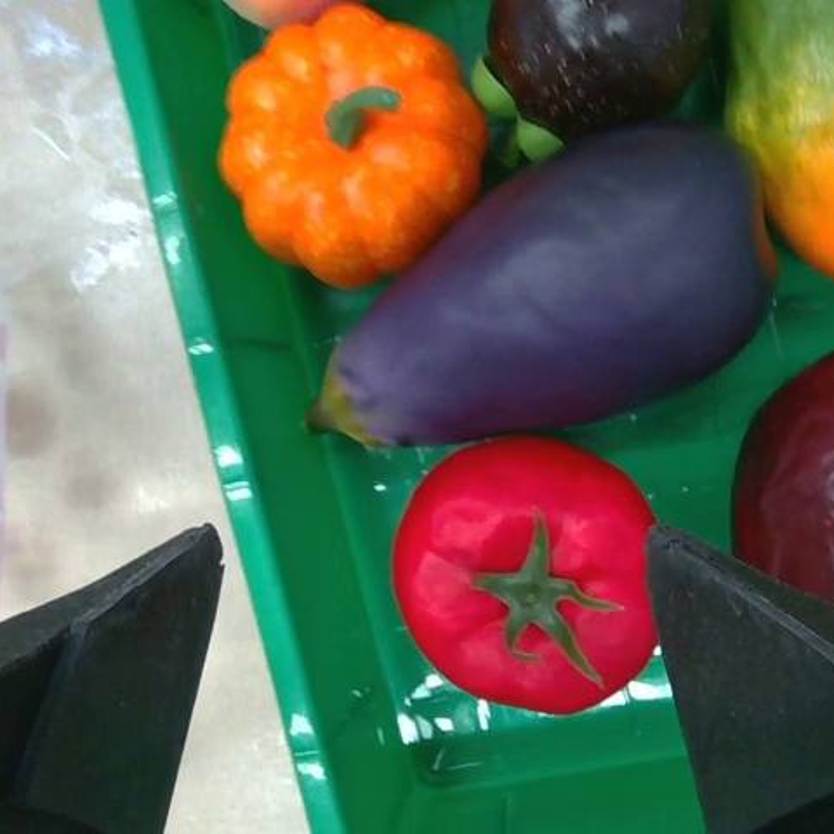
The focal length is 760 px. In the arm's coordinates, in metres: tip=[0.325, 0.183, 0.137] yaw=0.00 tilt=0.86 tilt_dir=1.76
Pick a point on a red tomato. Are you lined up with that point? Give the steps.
Red tomato: at (529, 520)
Where the gripper would land if it went straight down: (481, 528)
Gap right in the image ≈ 0.013 m
Gap up in the image ≈ 0.002 m
Image right, in the arm's axes = (cos(yaw), sin(yaw)) = (cos(0.00), sin(0.00)) = (1.000, 0.000)
Image up, in the arm's axes = (-sin(yaw), cos(yaw)) = (0.000, 1.000)
Move = gap right × image right + gap up × image up = 0.013 × (1.000, 0.000) + 0.002 × (0.000, 1.000) = (0.013, 0.002) m
Target = tip + move = (0.325, 0.183) + (0.013, 0.002) = (0.338, 0.185) m
Distance to move = √(0.013² + 0.002²) = 0.013 m
Lined up (within 0.02 m)? 0.013 < 0.02, so yes
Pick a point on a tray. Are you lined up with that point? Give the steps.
Tray: at (421, 760)
Where the gripper would land if it went straight down: (481, 528)
Gap right in the image ≈ -0.032 m
Gap up in the image ≈ -0.092 m
Image right, in the arm's axes = (cos(yaw), sin(yaw)) = (cos(0.00), sin(0.00)) = (1.000, 0.000)
Image up, in the arm's axes = (-sin(yaw), cos(yaw)) = (0.000, 1.000)
Move = gap right × image right + gap up × image up = -0.032 × (1.000, 0.000) + (-0.092) × (0.000, 1.000) = (-0.032, -0.092) m
Target = tip + move = (0.325, 0.183) + (-0.032, -0.092) = (0.293, 0.091) m
Distance to move = √((-0.032)² + (-0.092)²) = 0.097 m
Lined up (within 0.02 m)? 0.097 ≥ 0.02, so no
